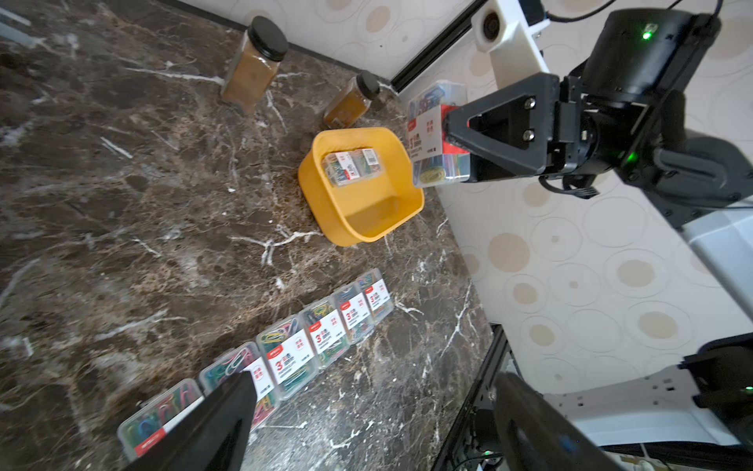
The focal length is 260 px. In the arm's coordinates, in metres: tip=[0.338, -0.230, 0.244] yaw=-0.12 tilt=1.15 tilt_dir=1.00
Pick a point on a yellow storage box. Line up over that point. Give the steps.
Yellow storage box: at (359, 211)
Going straight down, the gripper lands at: (205, 387)
Error right in the picture ~ 0.182 m
Error up in the picture ~ 0.258 m
Picture right, in the arm's axes = (cos(yaw), sin(yaw)) = (cos(-0.12), sin(-0.12)) = (0.993, -0.120)
Picture up, in the arm's axes = (-sin(yaw), cos(yaw)) = (0.120, 0.993)
Move = error right * picture right + error up * picture up = 0.182 * (0.993, -0.120) + 0.258 * (0.120, 0.993) = (0.212, 0.234) m
Goal = tip + move = (0.338, -0.230) + (0.212, 0.234) = (0.550, 0.004) m
Distance to move = sqrt(0.212**2 + 0.234**2) = 0.316 m
Lined up to begin with (within 0.02 m)? 0.316 >= 0.02, so no
